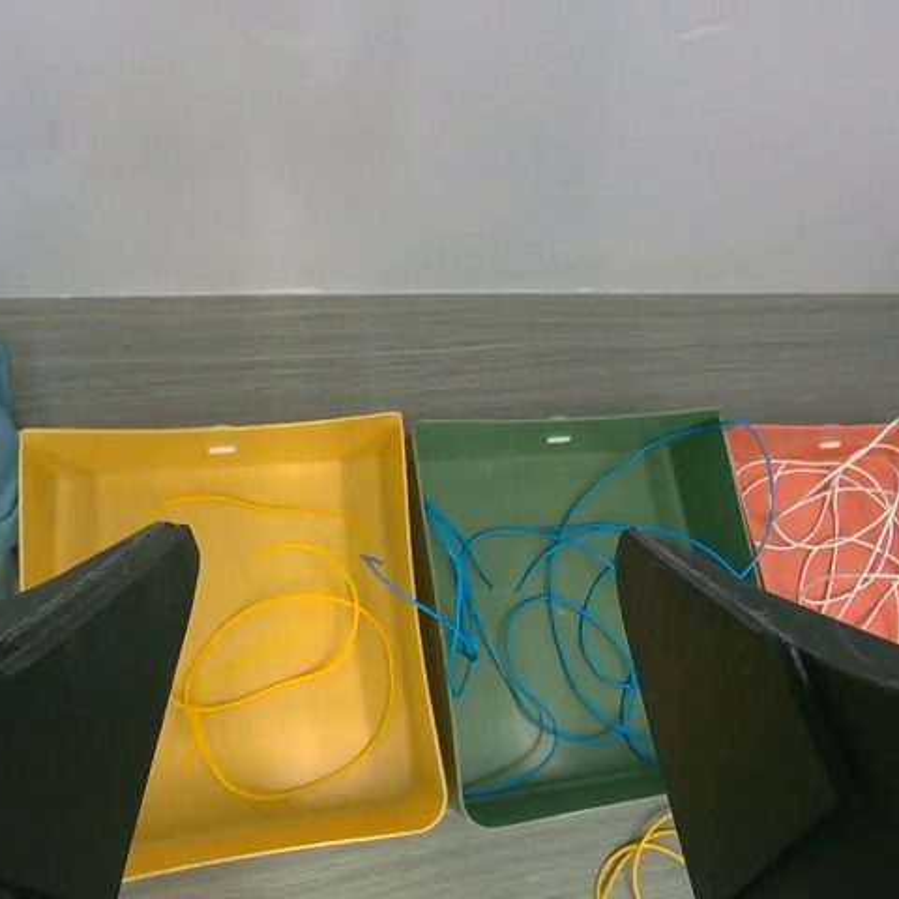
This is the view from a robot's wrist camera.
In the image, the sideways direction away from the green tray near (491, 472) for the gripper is left.
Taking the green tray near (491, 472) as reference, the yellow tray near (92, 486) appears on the left side in the photo.
